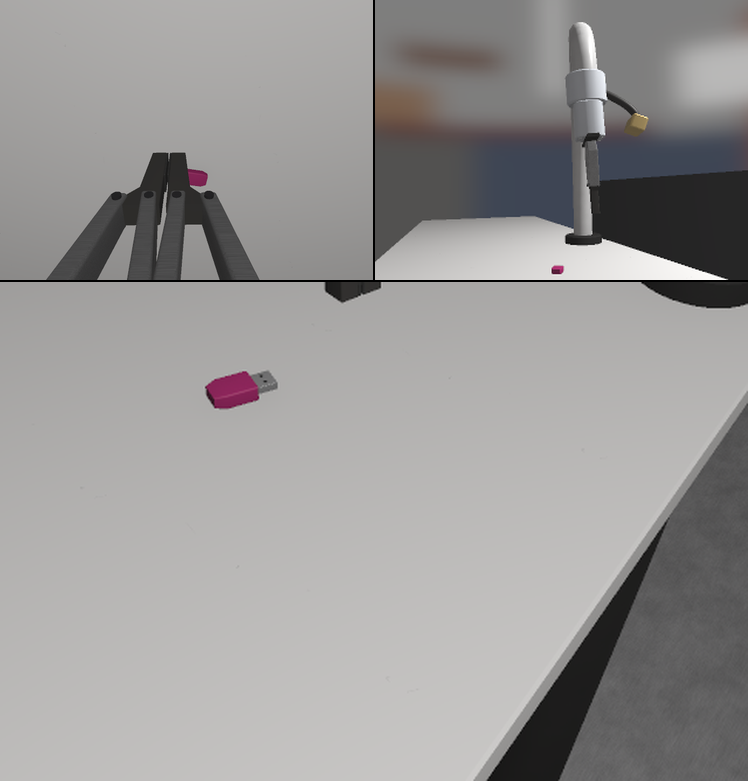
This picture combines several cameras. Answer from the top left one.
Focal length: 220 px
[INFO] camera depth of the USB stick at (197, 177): 25.1cm
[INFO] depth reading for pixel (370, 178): 27.1cm
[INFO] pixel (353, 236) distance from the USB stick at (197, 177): 24.2cm
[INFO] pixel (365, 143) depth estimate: 25.3cm
